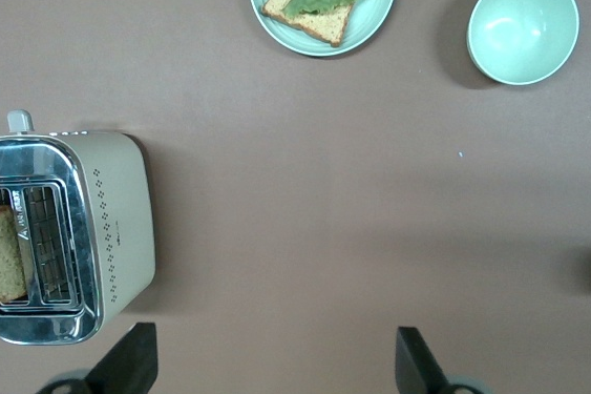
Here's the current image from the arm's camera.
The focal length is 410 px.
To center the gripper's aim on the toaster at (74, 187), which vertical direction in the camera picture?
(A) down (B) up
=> B
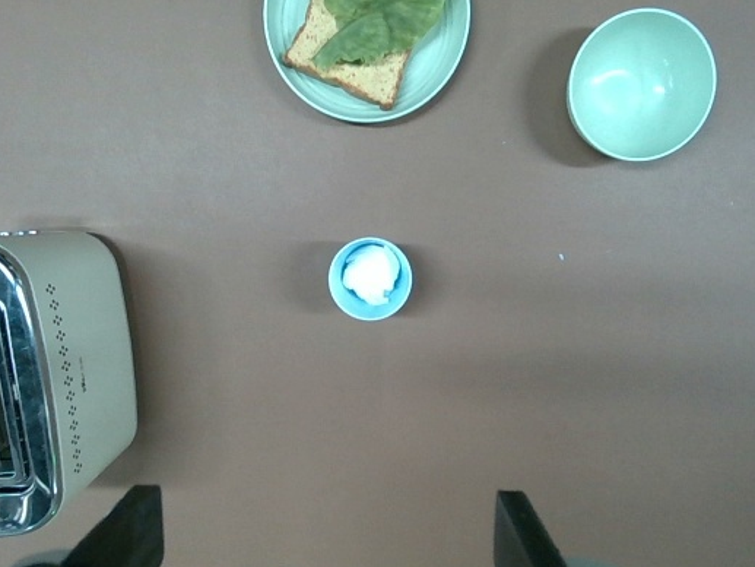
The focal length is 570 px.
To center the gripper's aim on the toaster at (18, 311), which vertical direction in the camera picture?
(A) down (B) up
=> B
